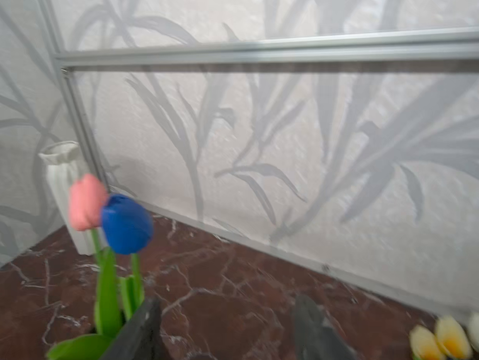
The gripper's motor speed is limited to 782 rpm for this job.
<question>Which direction, left or right, aligns the end effector with the flowers seen at (456, 346)?</question>
<answer>right</answer>
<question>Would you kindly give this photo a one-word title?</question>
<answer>Tulips</answer>
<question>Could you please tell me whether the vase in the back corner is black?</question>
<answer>No, it's white.</answer>
<question>How much farther forward along the approach axis is the flowers seen at (456, 346) than the fingertips, in m? Number only.</question>
<answer>0.130</answer>
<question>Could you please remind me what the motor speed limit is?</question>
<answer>The motor speed limit is 782 rpm.</answer>
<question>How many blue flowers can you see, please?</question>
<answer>One blue flower.</answer>
